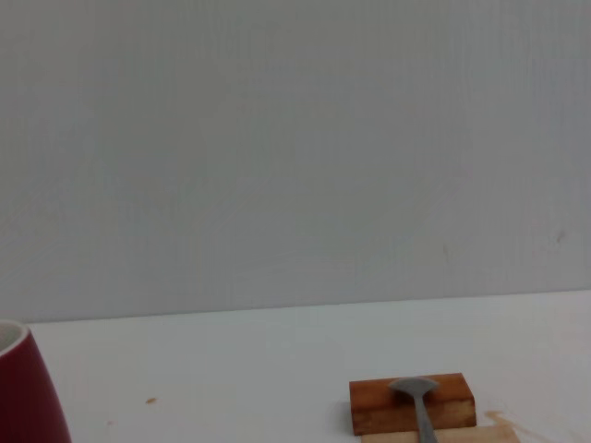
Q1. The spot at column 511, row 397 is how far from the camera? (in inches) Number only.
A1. 11.8

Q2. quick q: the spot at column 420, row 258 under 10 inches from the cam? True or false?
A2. False.

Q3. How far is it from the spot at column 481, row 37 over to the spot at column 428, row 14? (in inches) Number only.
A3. 1.6

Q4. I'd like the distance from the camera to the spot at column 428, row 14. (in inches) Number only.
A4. 15.9

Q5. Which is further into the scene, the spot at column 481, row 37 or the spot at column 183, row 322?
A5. spot at column 183, row 322

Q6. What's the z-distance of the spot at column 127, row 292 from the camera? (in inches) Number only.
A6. 19.6

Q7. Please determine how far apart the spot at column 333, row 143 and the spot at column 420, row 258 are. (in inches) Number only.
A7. 4.6

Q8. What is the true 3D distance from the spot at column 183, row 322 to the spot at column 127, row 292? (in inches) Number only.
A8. 2.5

